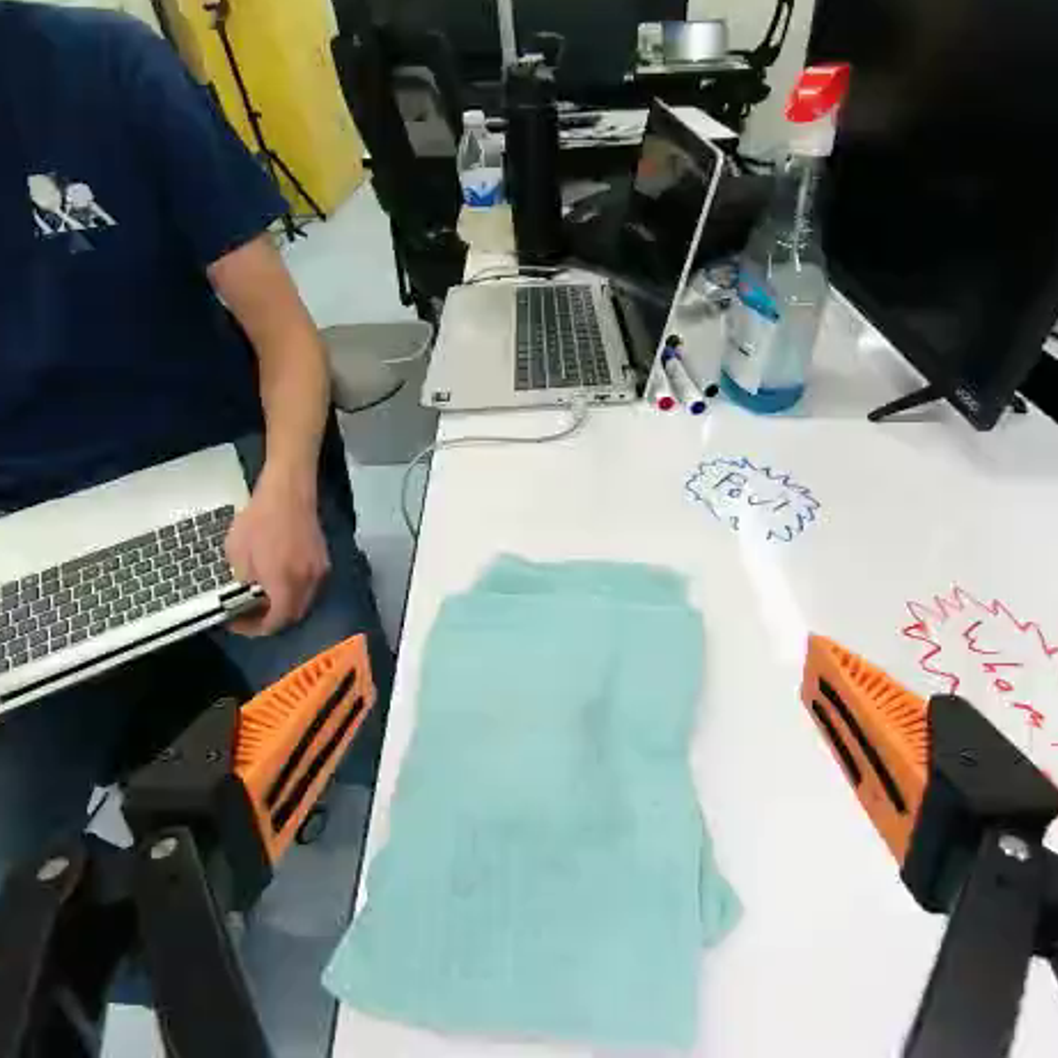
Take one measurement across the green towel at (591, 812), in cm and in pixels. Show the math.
True size ≈ 16.2 cm
Edge pixels: (405, 757), (709, 847)
Size in pixels = √((709 - 405)² + (847 - 757)²) = 317 px
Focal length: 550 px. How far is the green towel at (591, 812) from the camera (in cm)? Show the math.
Depth = focal length · true size / size in pixels = 550 · 16.2 / 317 = 28.1 cm
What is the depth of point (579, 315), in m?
0.696
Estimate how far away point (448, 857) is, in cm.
25.5
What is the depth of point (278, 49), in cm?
299.5
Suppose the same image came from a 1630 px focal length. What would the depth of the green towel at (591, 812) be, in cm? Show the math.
Depth = focal length · true size / size in pixels = 1630 · 16.2 / 317 = 83.3 cm
